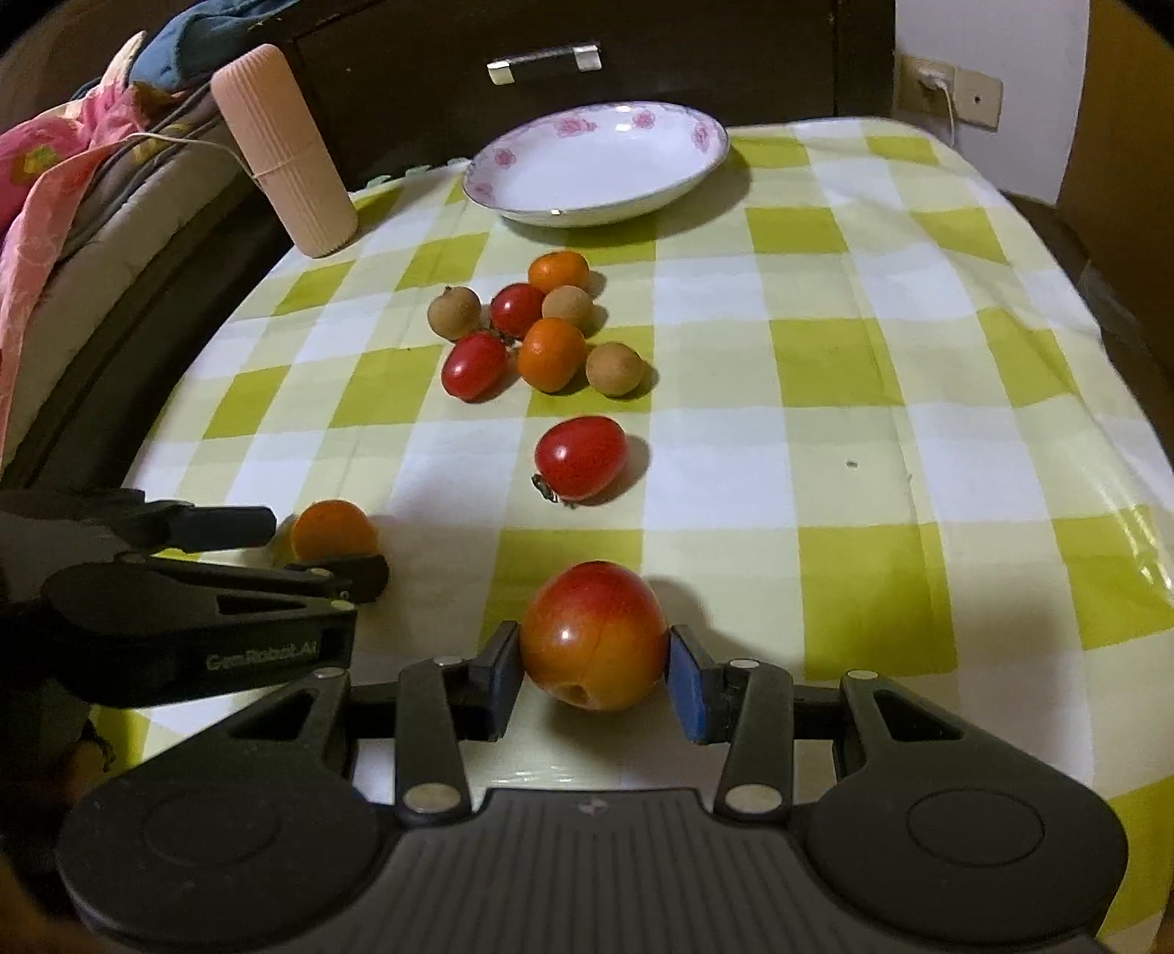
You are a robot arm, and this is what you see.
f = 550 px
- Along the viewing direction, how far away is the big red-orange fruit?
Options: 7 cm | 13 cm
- 13 cm
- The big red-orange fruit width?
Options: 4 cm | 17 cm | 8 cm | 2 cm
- 4 cm
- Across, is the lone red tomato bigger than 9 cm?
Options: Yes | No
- No
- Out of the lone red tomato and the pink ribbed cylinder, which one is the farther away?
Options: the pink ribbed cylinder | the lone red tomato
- the pink ribbed cylinder
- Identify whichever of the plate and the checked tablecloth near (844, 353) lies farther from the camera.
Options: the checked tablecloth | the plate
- the plate
